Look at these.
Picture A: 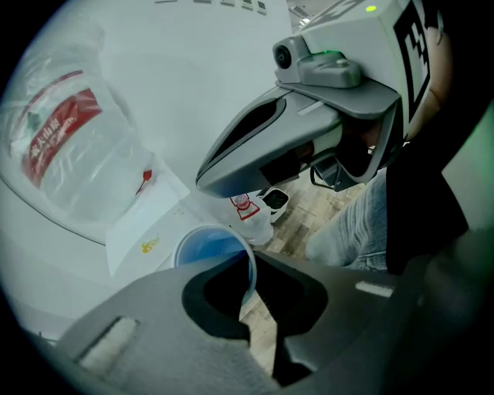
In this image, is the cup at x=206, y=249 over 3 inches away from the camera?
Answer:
Yes.
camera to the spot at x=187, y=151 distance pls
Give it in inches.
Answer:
17.2
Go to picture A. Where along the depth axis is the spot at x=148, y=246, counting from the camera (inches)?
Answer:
7.7
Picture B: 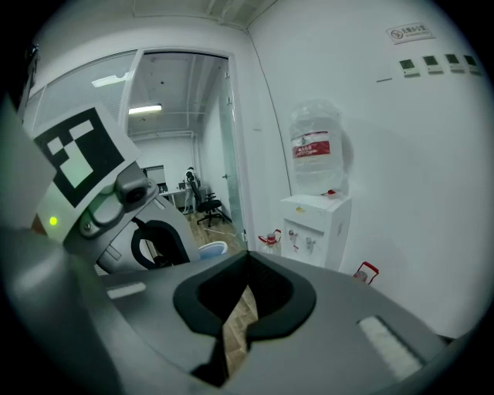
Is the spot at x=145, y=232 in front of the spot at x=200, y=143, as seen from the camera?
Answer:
Yes.
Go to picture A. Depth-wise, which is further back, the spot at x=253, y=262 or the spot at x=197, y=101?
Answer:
spot at x=197, y=101
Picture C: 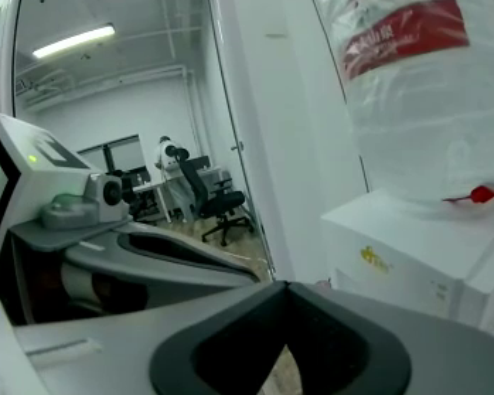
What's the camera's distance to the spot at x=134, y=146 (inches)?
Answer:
160.1
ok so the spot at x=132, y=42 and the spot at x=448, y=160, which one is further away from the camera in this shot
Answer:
spot at x=132, y=42
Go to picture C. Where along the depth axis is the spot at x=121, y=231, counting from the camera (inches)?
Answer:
5.5
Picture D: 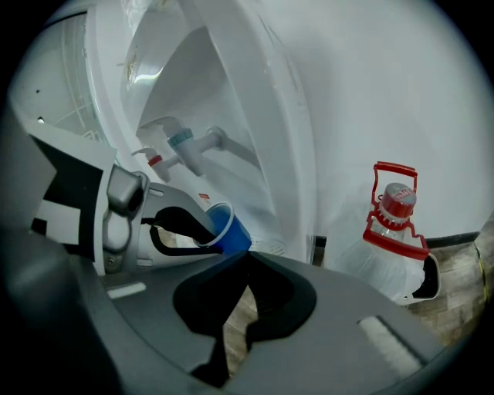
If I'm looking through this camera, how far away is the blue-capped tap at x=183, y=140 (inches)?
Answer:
3.6
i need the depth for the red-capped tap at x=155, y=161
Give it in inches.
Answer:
6.1
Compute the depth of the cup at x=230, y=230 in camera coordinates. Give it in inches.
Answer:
5.4
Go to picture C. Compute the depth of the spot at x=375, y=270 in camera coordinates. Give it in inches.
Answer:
10.1
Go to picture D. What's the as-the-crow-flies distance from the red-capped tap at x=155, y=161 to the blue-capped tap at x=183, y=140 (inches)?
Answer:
4.4
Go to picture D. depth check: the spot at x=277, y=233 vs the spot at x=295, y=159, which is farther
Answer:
spot at x=277, y=233
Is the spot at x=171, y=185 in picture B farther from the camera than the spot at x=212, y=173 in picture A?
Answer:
Yes.
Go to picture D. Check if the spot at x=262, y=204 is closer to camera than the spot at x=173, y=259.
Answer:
No.
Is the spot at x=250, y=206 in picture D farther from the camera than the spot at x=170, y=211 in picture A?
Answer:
No.
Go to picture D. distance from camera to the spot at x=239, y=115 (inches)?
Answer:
3.9
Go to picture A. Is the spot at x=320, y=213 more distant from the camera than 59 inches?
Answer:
No.
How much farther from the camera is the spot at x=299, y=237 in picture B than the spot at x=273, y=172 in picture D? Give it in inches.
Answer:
19.8
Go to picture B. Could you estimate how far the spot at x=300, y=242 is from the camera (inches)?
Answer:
23.2
